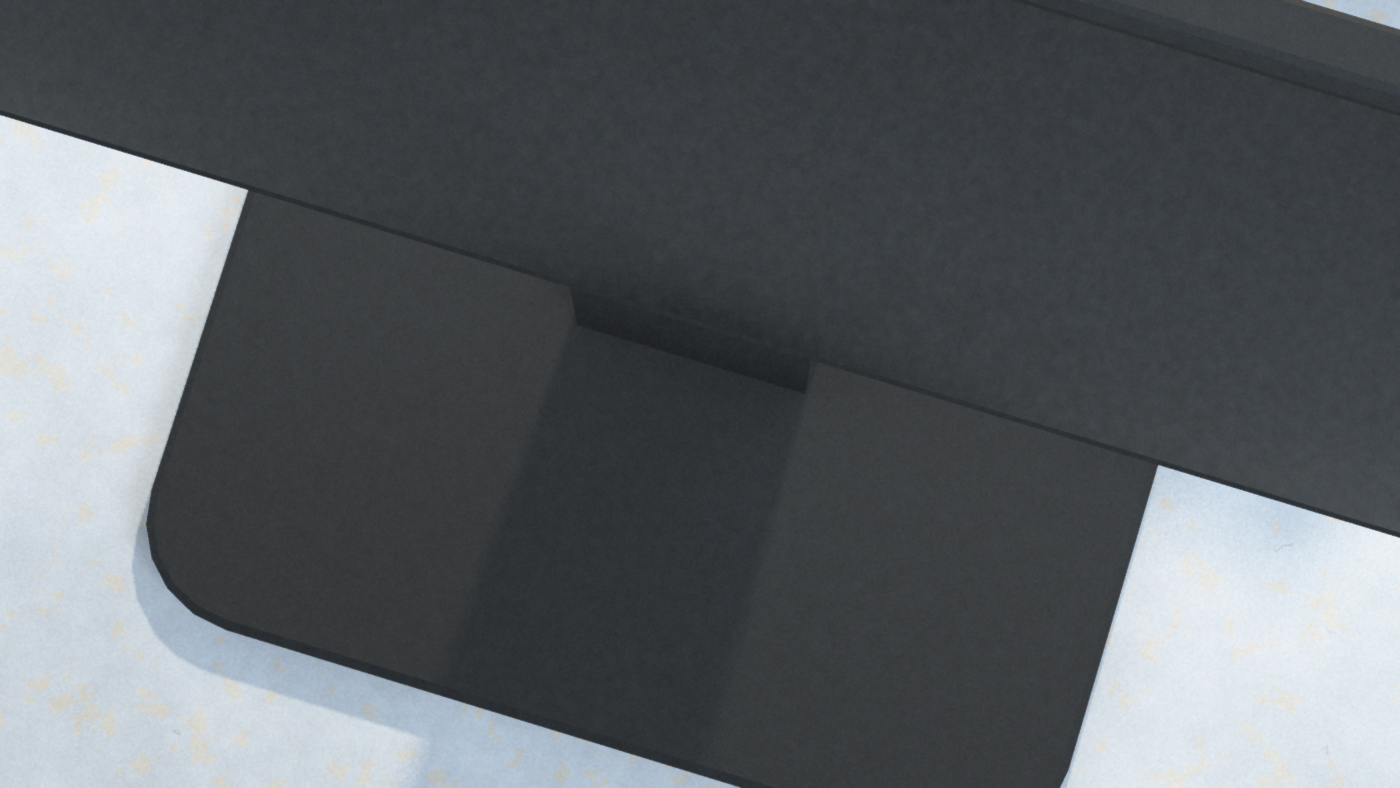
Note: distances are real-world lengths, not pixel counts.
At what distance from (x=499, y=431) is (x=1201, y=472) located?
0.201m

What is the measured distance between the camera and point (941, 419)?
3.416ft

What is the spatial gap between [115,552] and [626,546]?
119 mm

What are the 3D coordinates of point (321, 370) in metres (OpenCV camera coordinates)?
(-0.087, -0.005, 1.043)

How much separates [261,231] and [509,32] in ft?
1.243

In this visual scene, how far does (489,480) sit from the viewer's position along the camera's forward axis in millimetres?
1039

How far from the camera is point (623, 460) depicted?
1.040 meters

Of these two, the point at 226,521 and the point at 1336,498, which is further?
the point at 226,521

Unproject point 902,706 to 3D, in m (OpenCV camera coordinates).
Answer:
(0.046, 0.071, 1.033)

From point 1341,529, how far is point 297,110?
0.339 m

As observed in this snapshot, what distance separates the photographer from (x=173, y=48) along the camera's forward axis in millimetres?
779

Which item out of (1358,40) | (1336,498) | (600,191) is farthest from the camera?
(1336,498)

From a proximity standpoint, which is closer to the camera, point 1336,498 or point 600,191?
point 600,191

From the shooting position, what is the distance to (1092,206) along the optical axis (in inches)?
26.44

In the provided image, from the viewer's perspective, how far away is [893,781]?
1.030 meters

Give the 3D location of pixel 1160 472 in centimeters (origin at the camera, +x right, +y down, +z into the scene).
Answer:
(10.7, 1.8, 105.0)

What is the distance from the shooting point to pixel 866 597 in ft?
3.399

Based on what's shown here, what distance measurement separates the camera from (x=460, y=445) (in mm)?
1041

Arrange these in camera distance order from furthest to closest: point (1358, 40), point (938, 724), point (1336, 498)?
1. point (938, 724)
2. point (1336, 498)
3. point (1358, 40)

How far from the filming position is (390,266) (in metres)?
1.046

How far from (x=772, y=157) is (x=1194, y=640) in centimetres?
36.2

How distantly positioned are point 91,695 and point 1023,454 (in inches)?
8.73
